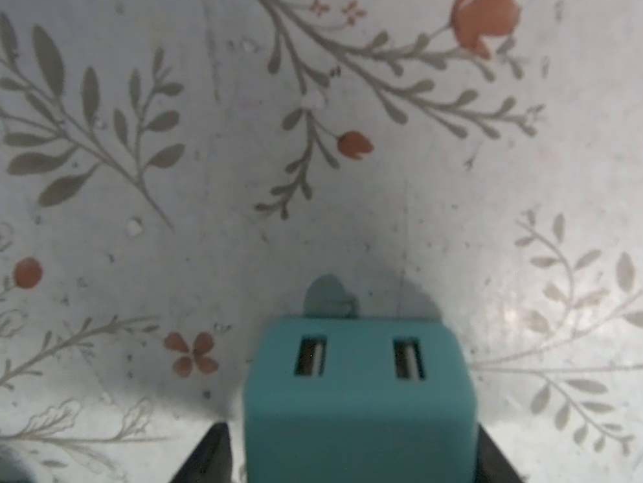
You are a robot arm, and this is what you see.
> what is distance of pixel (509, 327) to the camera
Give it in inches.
Looks like 3.7 in.
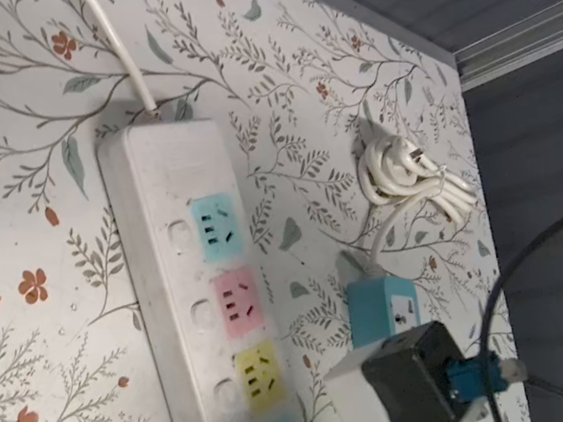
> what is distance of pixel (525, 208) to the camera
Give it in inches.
Looks like 31.8 in.
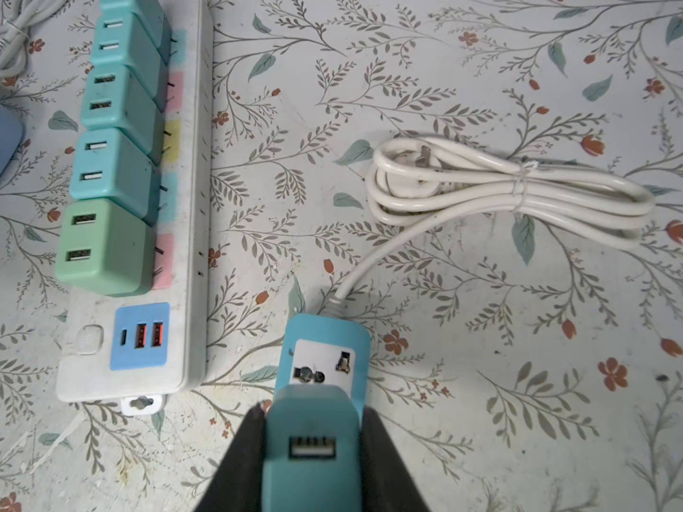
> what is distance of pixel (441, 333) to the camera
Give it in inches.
Looks like 8.4 in.
